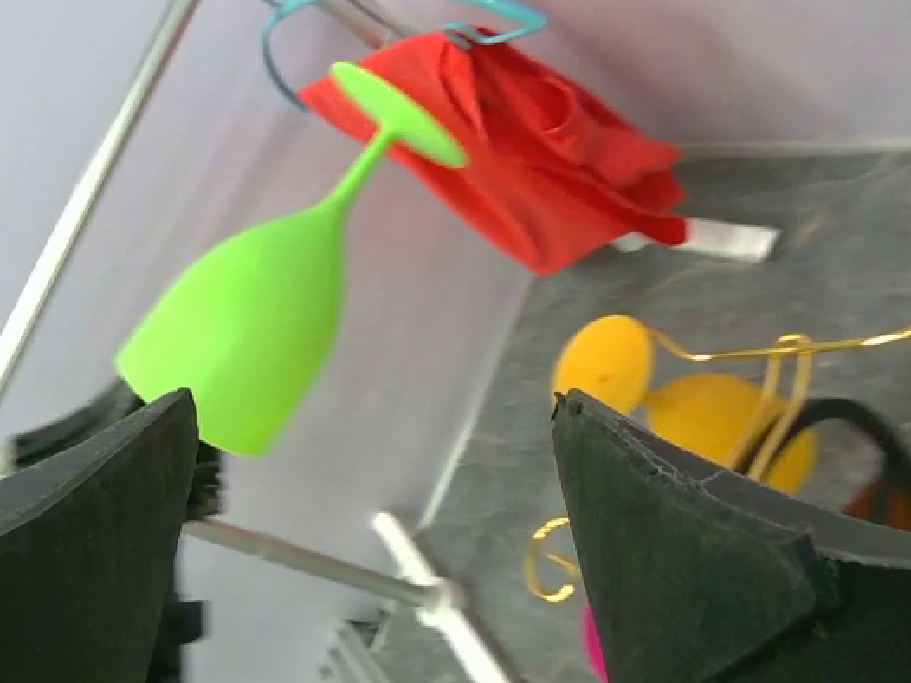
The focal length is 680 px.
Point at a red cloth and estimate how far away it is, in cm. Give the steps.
Position in the image: (560, 177)
Edge pixels: (370, 55), (639, 233)
Size in pixels = √((639 - 370)² + (233 - 55)²) = 323 px
True size ≈ 28.5 cm
Distance from the camera = focal length · true size / size in pixels = 680 · 28.5 / 323 = 60.0 cm
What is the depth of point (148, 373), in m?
0.289
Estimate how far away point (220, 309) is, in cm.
28.4
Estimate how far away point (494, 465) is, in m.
0.833
